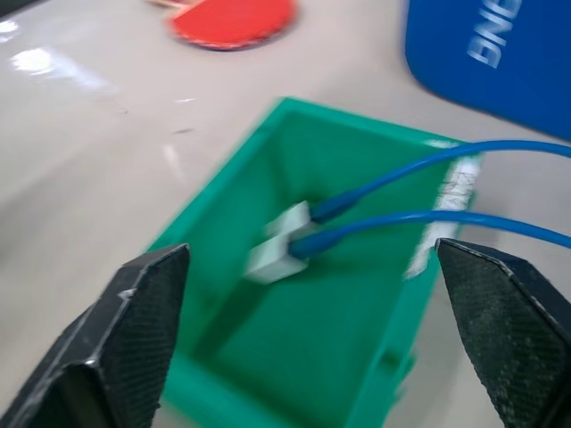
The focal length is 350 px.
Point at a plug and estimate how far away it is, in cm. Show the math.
Pixel: (270, 263)
Opposite edges: (263, 244), (280, 278)
Size in the image = √((280 - 263)² + (278 - 244)²) = 38 px
Real size ≈ 2.2 cm
Distance from the camera = focal length × real size / size in the image = 350 × 2.2 / 38 = 20.3 cm
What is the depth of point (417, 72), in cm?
30.6
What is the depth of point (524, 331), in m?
0.066
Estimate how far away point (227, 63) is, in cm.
39.6
